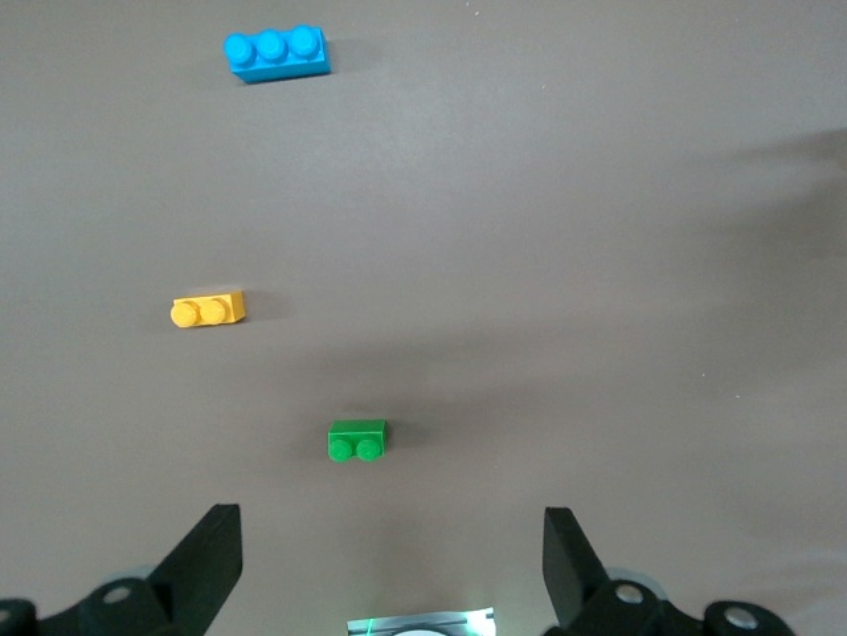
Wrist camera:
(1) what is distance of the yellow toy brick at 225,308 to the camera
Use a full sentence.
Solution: The yellow toy brick at 225,308 has a depth from the camera of 545mm.
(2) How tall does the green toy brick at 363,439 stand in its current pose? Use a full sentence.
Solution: As it sits, the green toy brick at 363,439 is 54mm tall.
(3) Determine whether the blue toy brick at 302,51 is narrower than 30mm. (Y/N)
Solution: N
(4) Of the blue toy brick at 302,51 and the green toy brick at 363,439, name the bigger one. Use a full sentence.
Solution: Between the blue toy brick at 302,51 and the green toy brick at 363,439, the one that would be longer end to end is the blue toy brick.
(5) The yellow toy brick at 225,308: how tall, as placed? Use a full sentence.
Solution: As it sits, the yellow toy brick at 225,308 is 55mm tall.
